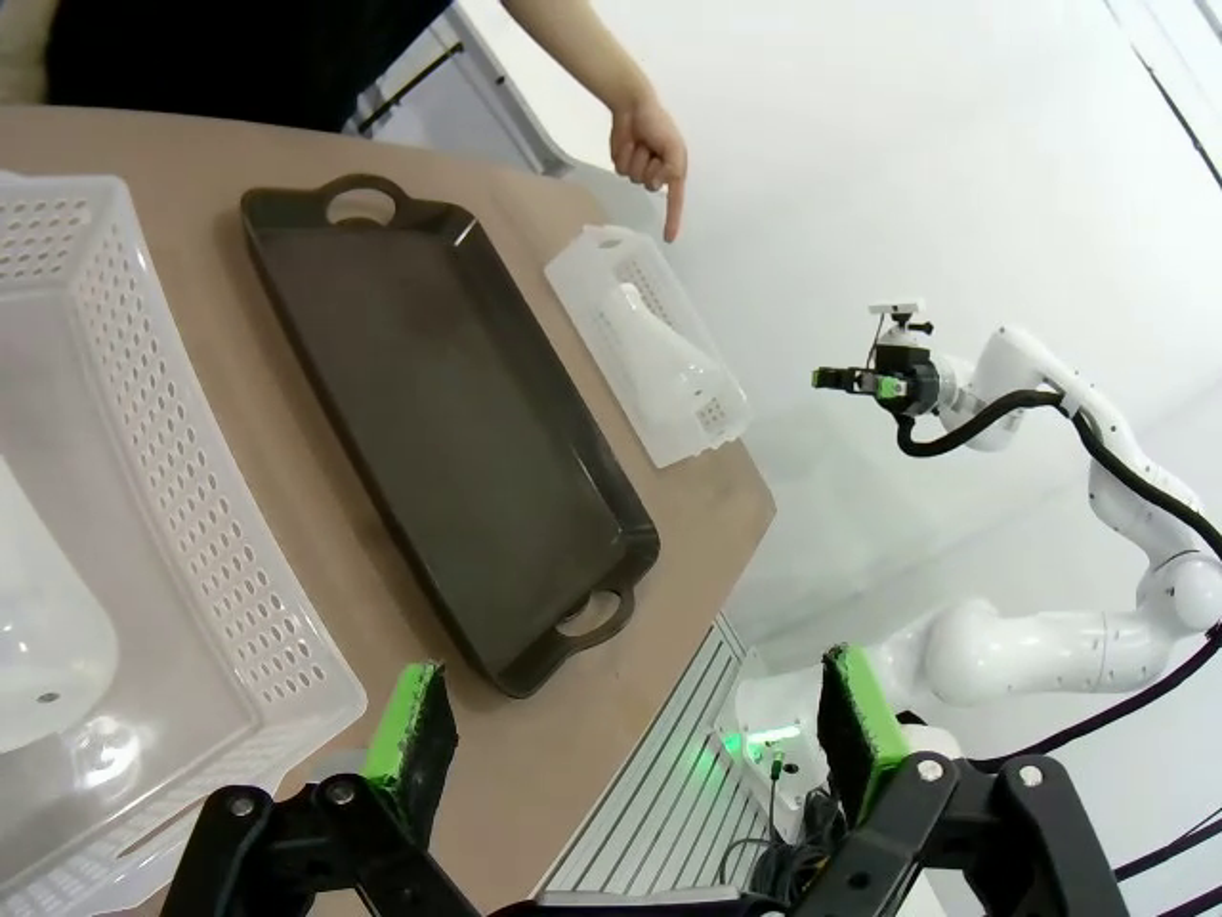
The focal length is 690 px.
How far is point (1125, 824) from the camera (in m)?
1.436
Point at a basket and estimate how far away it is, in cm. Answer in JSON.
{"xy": [694, 430], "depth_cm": 75.0}
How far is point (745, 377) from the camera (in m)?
1.685
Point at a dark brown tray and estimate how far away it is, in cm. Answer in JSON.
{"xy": [482, 457], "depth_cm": 52.7}
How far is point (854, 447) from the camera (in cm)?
165.8
